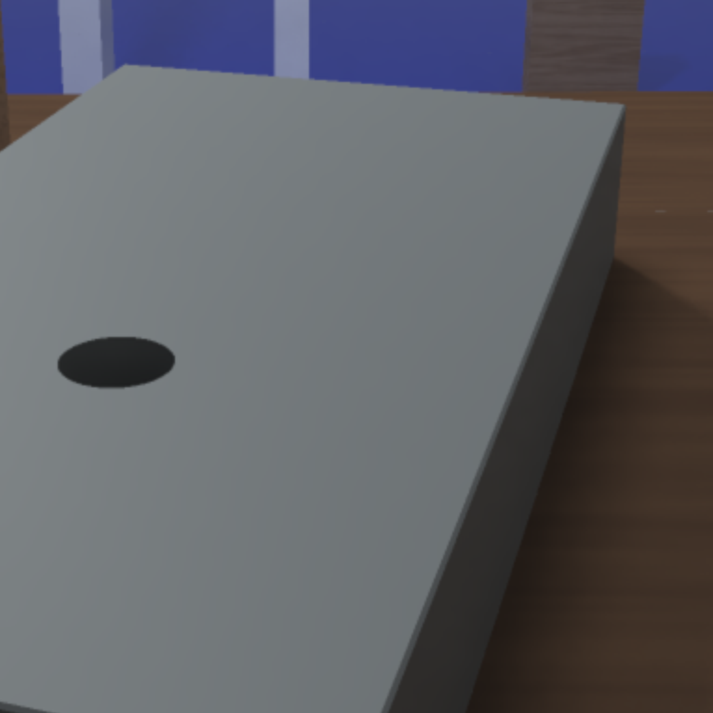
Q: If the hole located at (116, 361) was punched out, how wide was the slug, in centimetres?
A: 1.6
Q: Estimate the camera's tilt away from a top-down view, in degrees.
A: 64
